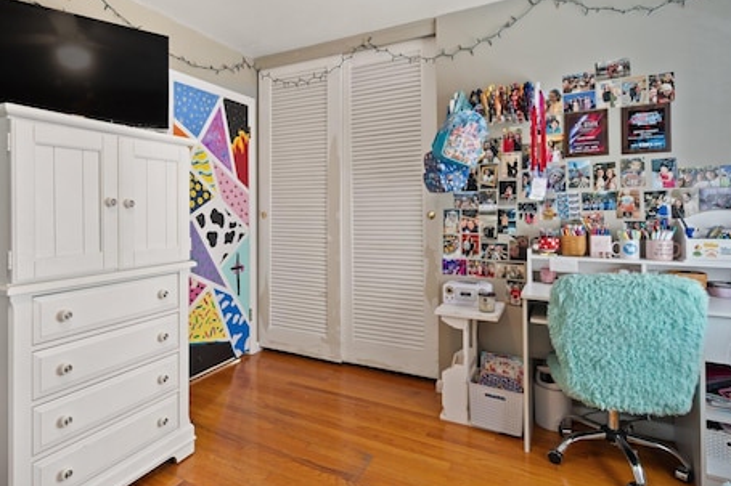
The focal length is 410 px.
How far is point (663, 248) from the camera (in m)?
2.086
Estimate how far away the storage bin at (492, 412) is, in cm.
220.1
